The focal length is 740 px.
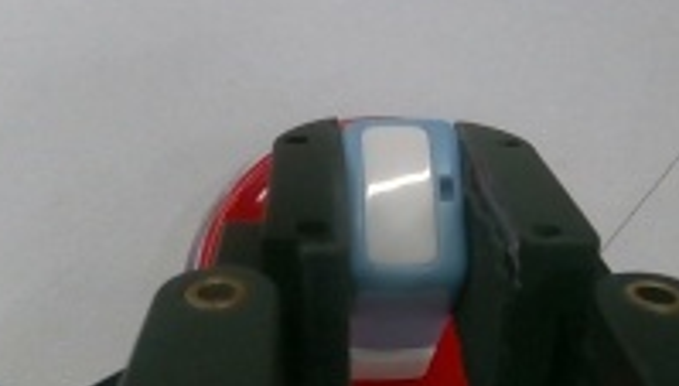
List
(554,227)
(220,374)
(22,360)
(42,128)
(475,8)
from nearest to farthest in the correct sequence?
(220,374) → (554,227) → (22,360) → (42,128) → (475,8)

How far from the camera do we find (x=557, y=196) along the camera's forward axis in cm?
9.4

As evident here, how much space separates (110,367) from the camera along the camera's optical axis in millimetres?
144

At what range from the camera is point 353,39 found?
0.185 metres

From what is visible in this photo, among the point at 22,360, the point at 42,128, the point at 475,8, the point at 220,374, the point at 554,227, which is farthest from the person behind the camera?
the point at 475,8

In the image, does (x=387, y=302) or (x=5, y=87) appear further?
(x=5, y=87)

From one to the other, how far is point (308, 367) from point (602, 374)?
33 millimetres

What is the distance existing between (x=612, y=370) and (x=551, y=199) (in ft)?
0.087

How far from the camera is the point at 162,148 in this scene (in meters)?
0.168

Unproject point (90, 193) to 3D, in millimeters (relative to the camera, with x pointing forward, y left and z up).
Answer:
(162, 54, 0)

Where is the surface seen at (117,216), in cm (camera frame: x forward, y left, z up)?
(16.0, 4.8, -0.5)

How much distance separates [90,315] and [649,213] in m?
0.124

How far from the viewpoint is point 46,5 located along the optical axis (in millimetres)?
185

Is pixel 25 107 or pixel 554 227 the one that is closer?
pixel 554 227

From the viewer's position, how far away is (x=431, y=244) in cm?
10.1

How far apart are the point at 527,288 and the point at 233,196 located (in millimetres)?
75

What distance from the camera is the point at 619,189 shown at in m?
0.169

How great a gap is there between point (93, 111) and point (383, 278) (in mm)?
100

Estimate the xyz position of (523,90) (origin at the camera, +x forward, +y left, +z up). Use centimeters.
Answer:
(18.1, -4.4, 2.4)

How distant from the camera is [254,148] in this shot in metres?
0.169

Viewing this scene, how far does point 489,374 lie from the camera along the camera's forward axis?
9.1 centimetres

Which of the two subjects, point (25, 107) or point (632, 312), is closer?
point (632, 312)
